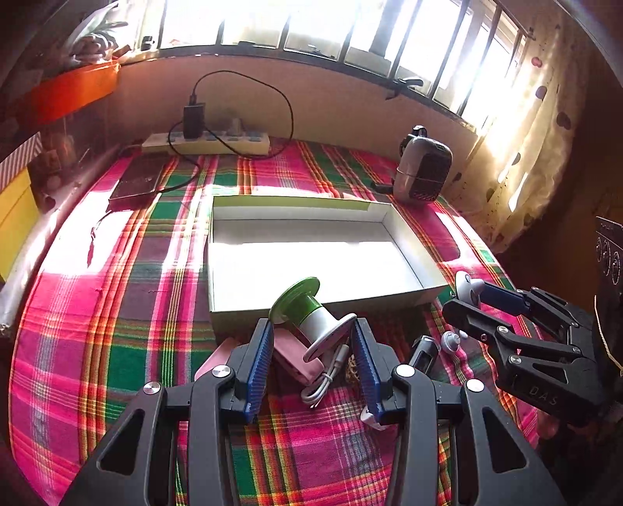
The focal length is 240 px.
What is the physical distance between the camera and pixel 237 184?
0.330m

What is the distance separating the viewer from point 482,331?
0.383 feet

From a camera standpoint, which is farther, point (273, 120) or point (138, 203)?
point (273, 120)

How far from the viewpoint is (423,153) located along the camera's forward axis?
345 millimetres

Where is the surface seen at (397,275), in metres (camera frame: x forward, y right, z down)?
(0.278, 0.104, 0.014)

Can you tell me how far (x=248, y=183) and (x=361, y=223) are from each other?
0.177 metres

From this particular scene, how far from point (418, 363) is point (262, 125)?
1.803 feet

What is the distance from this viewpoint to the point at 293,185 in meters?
0.360

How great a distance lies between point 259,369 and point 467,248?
44.0 cm

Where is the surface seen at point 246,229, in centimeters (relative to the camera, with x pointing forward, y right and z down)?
(26.6, -7.5, -4.0)

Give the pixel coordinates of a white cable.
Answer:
(327, 378)

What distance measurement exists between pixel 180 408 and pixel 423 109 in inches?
29.27

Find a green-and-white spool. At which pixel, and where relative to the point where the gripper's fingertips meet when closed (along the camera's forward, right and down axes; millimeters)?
(309, 311), offset (-16, -1, -12)

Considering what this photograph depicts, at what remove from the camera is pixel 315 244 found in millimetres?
278

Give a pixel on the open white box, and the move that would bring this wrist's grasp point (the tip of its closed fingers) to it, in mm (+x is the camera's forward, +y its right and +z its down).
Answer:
[312, 257], offset (132, 1, -42)

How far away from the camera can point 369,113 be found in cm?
50.5

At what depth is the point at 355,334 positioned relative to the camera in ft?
0.359

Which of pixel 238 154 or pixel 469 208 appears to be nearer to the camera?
pixel 238 154

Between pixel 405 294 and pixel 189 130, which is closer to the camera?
pixel 405 294

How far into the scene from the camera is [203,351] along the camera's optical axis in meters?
0.166
